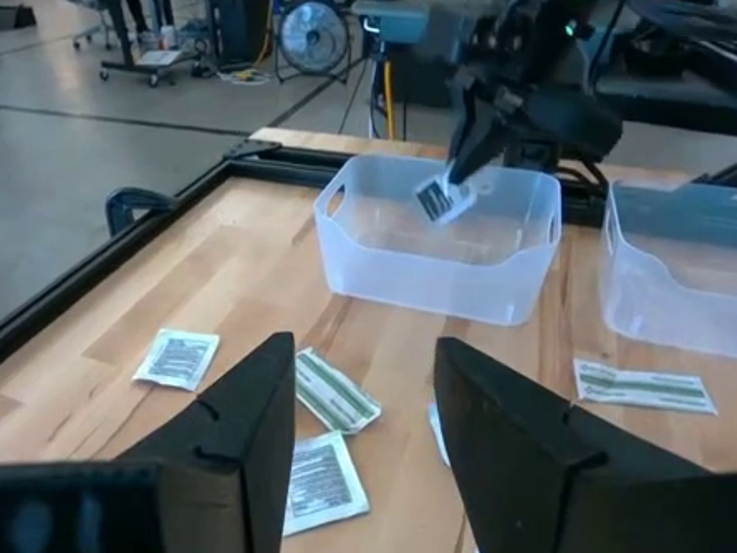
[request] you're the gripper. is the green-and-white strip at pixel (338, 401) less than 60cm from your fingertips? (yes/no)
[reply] yes
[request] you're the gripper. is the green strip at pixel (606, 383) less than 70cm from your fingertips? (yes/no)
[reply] yes
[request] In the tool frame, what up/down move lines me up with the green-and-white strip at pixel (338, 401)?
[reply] down by 16.2cm
